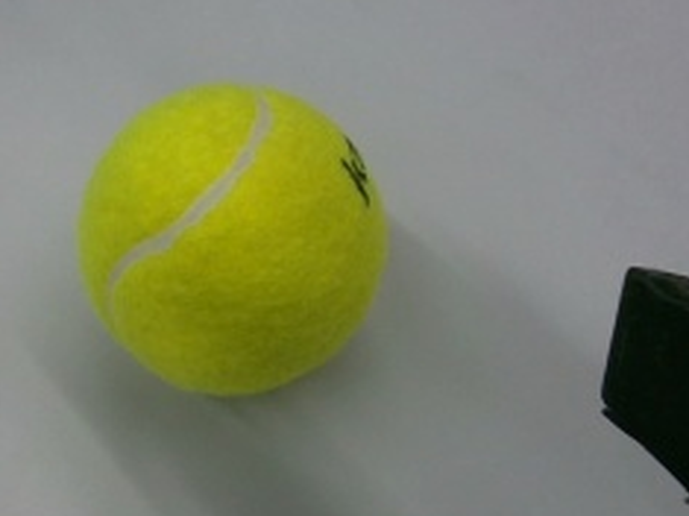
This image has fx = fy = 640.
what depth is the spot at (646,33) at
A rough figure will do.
Approximately 230 mm.
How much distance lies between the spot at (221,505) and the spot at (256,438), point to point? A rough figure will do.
Somewhere around 17 mm.
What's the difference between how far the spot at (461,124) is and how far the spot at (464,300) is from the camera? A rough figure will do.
About 28 mm further away.
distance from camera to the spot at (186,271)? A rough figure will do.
I'd estimate 108 mm.
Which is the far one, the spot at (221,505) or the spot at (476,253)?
It's the spot at (476,253).
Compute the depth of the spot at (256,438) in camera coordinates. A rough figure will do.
Looks like 153 mm.
